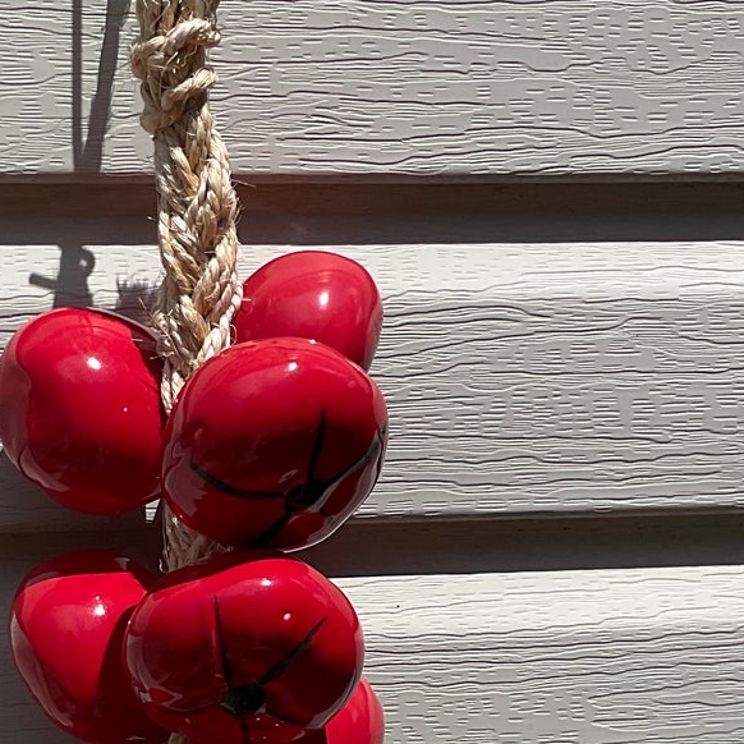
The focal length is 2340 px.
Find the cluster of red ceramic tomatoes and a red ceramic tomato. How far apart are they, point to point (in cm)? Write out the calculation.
Cluster of red ceramic tomatoes: pixel (197, 685), depth ≈ 68.5 cm
Red ceramic tomato: pixel (244, 651), depth ≈ 68.1 cm
Offset in the image plane ≈ 1.7 cm
Depth offset = 68.5 - 68.1 = 0.4 cm
Total distance = √(offset in the image plane² + depth offset²) = √(1.7² + 0.4²) = 1.7 cm
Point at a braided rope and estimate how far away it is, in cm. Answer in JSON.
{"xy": [189, 143], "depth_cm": 72.2}
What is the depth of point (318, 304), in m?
0.71
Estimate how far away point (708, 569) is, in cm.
84.9
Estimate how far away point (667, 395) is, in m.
0.83
